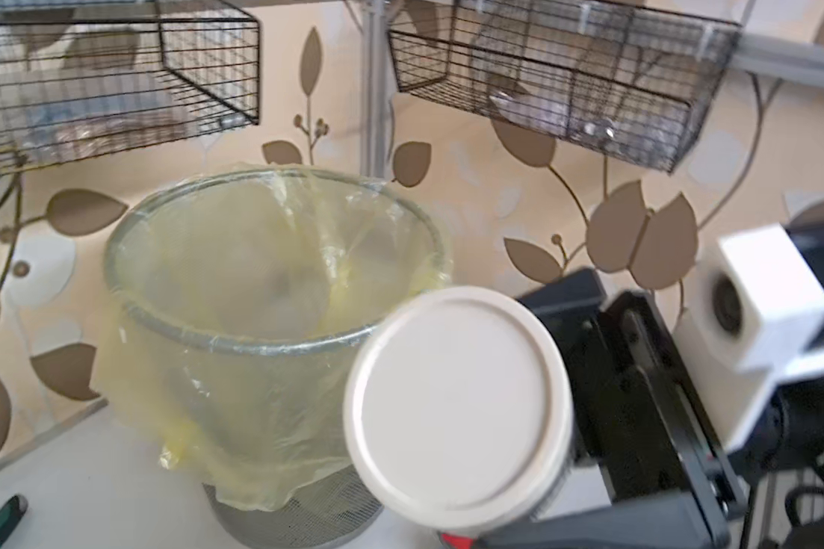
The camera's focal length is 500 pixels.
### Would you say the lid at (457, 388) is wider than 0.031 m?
Yes

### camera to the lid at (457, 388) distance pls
0.174 m

